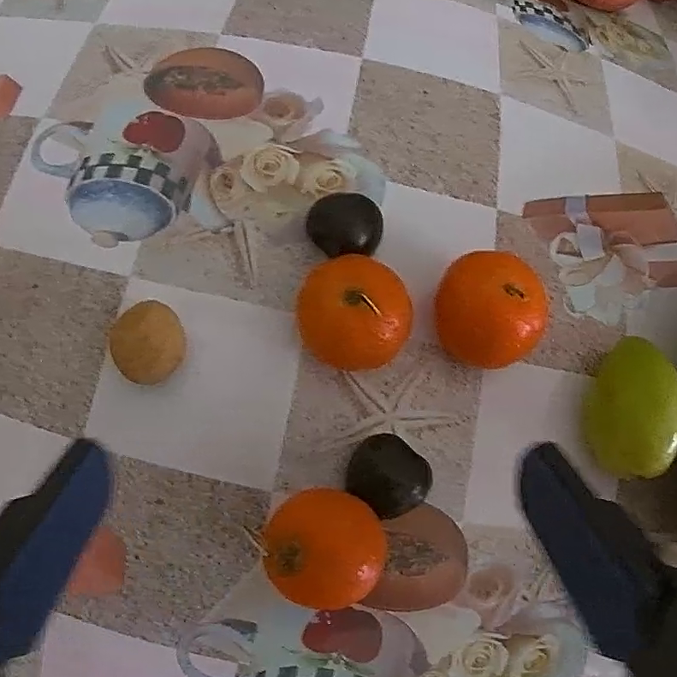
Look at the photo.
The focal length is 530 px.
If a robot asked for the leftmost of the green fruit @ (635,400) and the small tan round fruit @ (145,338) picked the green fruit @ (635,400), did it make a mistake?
yes
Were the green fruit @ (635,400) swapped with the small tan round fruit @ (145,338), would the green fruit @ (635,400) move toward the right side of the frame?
no
